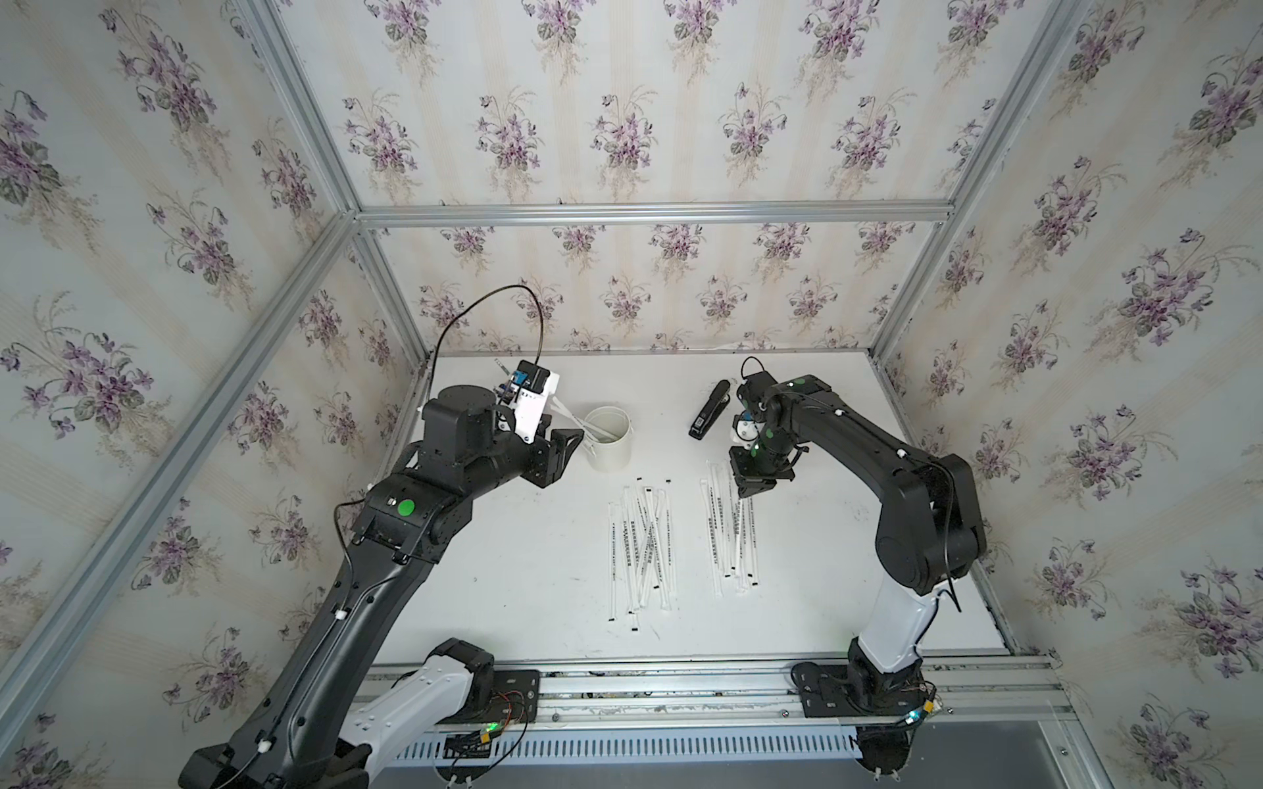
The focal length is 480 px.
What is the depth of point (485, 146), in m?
0.90
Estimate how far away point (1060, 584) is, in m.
0.77
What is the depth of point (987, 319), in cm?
91.6
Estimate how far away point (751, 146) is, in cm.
90.7
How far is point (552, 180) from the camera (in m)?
0.94
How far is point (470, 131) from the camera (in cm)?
86.9
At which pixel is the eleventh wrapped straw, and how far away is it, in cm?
(668, 503), 95.7 cm
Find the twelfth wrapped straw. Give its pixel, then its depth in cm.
(625, 488), 98.6 cm
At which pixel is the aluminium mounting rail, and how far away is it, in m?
(986, 696), 0.755 m
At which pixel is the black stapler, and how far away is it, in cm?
(715, 406), 108.5 cm
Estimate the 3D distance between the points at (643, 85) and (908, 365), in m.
0.88
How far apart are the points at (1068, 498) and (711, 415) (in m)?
0.61
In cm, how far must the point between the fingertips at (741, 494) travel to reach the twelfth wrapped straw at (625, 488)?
23.9
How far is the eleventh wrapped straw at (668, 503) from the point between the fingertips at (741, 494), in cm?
15.2
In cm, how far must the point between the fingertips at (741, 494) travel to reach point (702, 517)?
10.5
